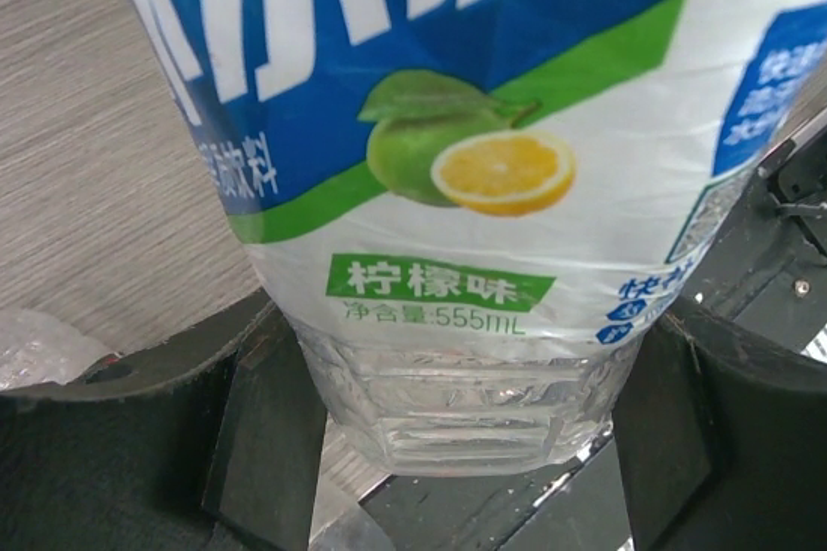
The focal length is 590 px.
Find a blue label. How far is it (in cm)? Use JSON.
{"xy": [794, 42], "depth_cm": 5.3}
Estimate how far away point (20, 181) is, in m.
0.271
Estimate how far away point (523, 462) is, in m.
0.127
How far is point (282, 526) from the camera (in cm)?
10.0
